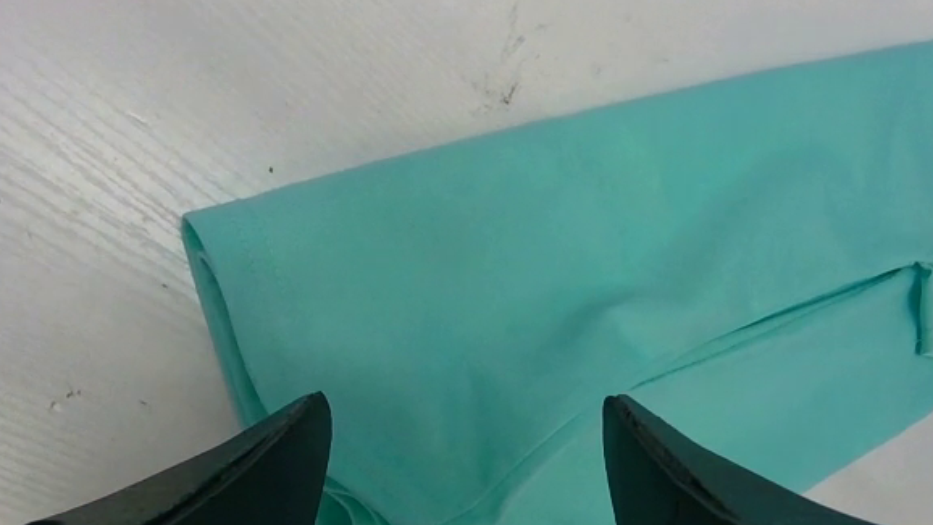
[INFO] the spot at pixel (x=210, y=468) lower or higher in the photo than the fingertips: lower
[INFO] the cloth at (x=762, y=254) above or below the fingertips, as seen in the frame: above
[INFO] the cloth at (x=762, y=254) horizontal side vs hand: right
